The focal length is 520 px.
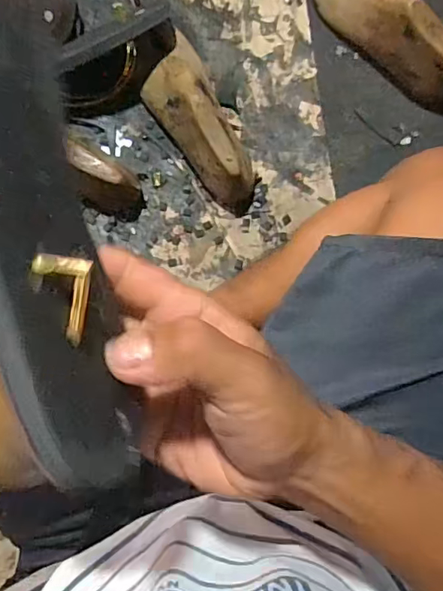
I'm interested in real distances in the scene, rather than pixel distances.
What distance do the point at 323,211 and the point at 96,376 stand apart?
1.140 feet

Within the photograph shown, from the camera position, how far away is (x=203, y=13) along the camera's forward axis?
25.17 inches

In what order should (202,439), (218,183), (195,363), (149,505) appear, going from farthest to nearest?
(218,183) → (149,505) → (202,439) → (195,363)

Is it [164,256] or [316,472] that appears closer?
[316,472]

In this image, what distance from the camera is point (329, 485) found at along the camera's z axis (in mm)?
245

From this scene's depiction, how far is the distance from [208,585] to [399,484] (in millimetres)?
125

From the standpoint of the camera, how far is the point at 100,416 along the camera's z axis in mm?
177

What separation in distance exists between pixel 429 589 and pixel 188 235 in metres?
0.452

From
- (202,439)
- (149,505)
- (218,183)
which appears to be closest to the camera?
(202,439)

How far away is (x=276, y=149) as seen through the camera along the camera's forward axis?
64.3cm

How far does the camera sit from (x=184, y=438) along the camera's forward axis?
244 millimetres

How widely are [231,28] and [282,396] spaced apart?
1.866ft

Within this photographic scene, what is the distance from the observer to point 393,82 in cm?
64.4

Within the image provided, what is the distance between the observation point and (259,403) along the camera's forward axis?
20.0 cm

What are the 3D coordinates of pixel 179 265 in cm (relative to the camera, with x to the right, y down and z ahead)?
(-5.2, -3.7, 62.8)

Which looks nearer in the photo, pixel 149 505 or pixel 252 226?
pixel 149 505

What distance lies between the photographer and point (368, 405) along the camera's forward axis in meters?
0.410

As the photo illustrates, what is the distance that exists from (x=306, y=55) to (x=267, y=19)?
0.068 m

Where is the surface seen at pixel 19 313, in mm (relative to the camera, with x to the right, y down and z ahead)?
(-61, 6, 152)

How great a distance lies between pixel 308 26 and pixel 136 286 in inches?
21.04

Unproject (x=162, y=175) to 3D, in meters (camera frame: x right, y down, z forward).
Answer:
(-0.073, -0.149, 0.635)

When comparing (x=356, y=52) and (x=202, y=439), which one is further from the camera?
(x=356, y=52)

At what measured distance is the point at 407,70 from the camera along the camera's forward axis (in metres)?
0.631
